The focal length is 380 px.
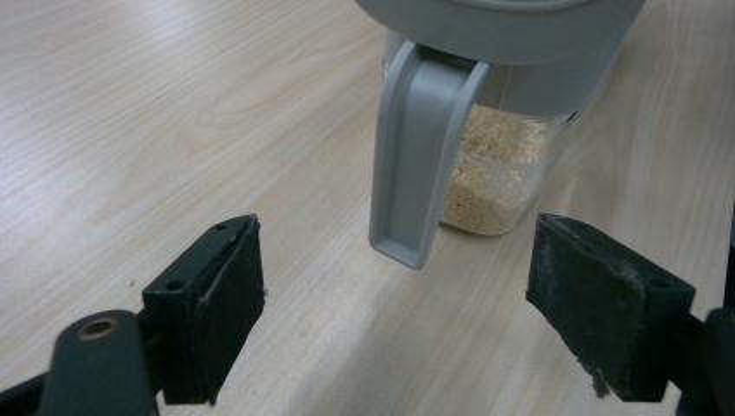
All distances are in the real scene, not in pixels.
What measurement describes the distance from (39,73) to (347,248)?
0.25 meters

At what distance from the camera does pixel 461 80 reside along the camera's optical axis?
93 mm

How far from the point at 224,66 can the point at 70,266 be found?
0.16 meters

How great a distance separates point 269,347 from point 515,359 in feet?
0.29

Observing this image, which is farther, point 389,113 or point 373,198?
point 373,198

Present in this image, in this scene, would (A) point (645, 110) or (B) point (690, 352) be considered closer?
(B) point (690, 352)

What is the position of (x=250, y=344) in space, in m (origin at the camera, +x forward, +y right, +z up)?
(0.138, -0.043, -0.050)

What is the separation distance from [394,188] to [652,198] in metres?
0.15

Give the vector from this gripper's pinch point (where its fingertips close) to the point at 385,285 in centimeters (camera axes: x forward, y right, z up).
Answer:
(4.0, -0.2, -2.4)

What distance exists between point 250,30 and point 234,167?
0.15 metres

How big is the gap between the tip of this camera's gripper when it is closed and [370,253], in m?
0.05

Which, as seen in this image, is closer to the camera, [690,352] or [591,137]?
[690,352]

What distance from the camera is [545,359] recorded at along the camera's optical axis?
0.14m

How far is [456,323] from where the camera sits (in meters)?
0.14

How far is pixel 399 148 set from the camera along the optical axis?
0.351 ft

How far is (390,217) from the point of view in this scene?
126 millimetres

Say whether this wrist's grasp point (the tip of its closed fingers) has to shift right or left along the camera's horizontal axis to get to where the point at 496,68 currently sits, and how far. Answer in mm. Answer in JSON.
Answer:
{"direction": "right", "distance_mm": 26}

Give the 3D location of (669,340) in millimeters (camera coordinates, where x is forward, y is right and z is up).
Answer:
(65, 53, -23)

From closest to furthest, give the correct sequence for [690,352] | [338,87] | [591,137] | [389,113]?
[690,352] → [389,113] → [591,137] → [338,87]

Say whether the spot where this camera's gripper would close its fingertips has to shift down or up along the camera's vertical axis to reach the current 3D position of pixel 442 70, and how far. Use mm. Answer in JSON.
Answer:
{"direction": "up", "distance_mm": 42}

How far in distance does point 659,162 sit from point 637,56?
0.367 ft

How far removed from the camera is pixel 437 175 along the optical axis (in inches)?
4.09

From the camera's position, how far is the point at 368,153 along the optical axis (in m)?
0.20

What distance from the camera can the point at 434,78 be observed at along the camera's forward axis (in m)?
0.10

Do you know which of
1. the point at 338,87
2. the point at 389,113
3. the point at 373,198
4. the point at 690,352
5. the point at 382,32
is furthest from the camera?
the point at 382,32

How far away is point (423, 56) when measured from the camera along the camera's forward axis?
0.10 meters

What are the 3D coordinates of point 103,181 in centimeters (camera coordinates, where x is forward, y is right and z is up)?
(18.8, -13.3, 1.4)
